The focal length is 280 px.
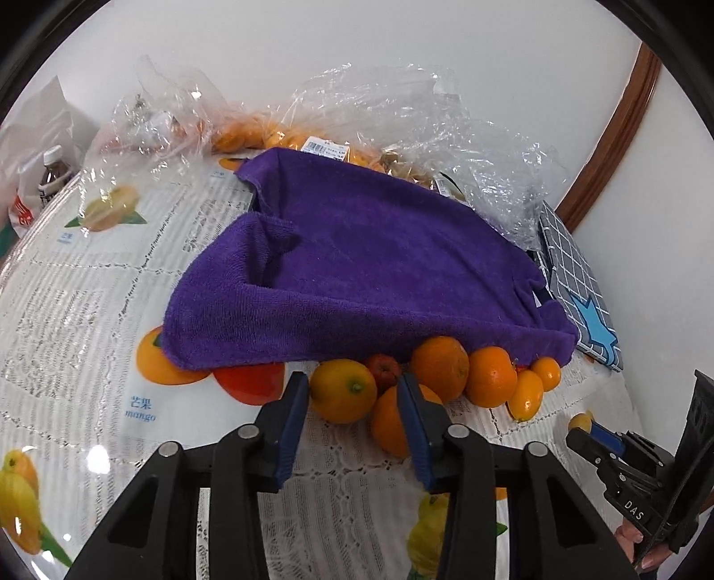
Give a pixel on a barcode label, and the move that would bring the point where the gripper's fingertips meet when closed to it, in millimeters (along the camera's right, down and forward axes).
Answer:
(324,147), offset (-37, -245, 177)

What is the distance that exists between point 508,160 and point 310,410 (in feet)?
1.300

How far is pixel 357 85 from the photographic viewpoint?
291 mm

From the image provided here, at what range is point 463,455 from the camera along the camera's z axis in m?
0.062

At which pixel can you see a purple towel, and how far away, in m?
[357,250], 0.225 m

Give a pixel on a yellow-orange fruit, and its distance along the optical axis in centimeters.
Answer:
(342,391), 11.3 centimeters

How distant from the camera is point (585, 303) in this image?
1.174ft

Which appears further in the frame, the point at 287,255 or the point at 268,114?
the point at 268,114

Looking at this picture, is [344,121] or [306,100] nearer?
[306,100]

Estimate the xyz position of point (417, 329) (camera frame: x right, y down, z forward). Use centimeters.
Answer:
(3.7, 1.1, 15.5)

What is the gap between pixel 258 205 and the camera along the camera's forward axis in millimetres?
179

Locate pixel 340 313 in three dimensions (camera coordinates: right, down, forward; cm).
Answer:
(-0.6, 0.2, 13.7)

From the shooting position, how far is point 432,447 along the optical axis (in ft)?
0.222

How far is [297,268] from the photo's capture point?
189mm

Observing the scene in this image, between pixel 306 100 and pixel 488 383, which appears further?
pixel 306 100

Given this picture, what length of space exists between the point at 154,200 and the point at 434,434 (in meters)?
0.269

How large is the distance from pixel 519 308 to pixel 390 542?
272mm

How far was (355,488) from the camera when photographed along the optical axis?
115 millimetres

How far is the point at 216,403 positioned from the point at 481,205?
381mm

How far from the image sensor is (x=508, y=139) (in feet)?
0.892
